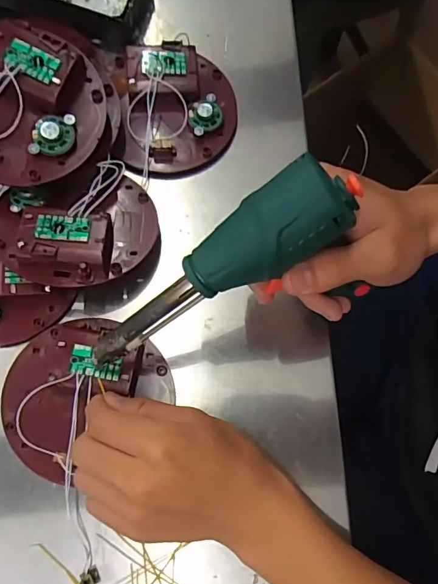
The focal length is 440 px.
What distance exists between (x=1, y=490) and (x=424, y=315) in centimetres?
44.7

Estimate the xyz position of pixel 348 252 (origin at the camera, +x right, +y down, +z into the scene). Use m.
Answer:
(0.072, -0.016, 0.245)

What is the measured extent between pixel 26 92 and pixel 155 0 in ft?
0.640

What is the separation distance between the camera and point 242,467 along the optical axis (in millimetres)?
253

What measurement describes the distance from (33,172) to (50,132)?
31mm

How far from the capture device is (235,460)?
25.3 cm

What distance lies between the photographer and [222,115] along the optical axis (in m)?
0.408

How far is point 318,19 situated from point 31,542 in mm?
971

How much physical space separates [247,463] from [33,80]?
306 millimetres

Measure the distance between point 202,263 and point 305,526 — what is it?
0.170 metres

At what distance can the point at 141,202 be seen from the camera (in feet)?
1.221

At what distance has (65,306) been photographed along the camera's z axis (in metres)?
0.342

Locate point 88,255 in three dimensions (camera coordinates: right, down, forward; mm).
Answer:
(-90, -19, 317)

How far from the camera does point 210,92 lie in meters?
0.415

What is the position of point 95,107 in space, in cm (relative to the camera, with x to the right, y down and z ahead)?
(-9.2, -13.0, 36.5)

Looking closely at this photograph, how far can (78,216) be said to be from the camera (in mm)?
331

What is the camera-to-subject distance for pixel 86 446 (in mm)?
254

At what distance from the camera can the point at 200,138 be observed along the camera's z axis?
39.8cm
